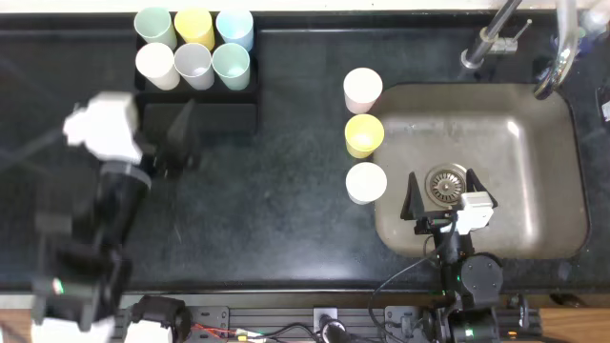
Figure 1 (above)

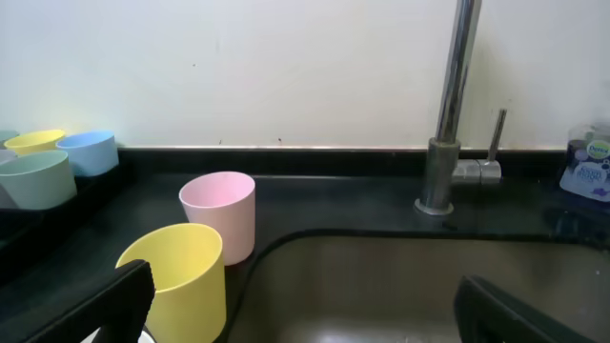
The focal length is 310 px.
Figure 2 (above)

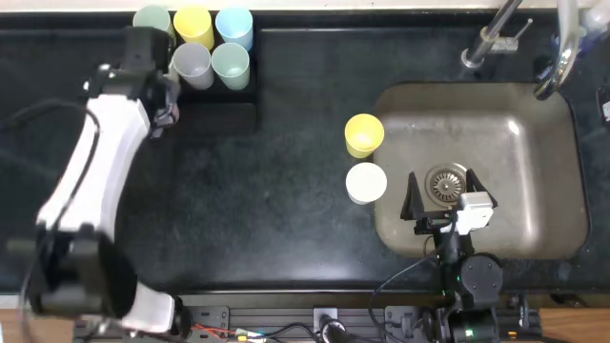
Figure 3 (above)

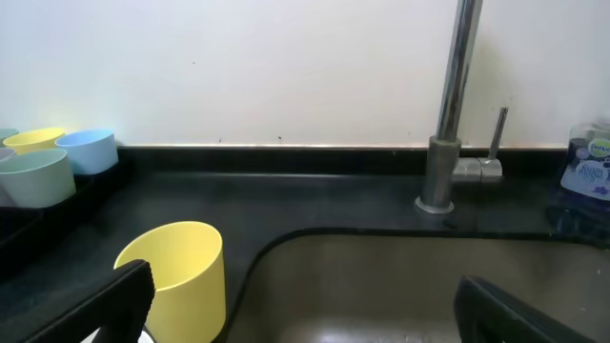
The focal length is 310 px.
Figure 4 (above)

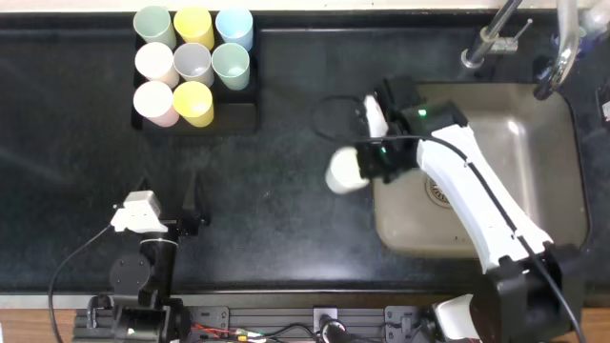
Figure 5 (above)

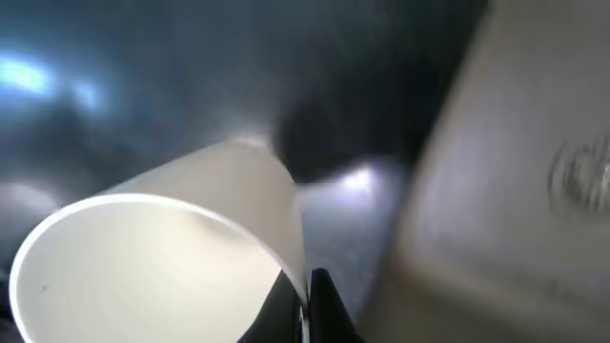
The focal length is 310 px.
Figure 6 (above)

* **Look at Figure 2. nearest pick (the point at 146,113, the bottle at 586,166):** the bottle at 586,166
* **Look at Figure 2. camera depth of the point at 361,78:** 42.1 cm
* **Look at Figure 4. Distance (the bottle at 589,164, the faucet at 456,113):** 17.3 cm
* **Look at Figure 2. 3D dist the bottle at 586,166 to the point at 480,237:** 16.5 cm
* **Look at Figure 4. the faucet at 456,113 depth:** 32.4 cm
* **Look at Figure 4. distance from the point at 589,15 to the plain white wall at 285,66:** 36.3 cm
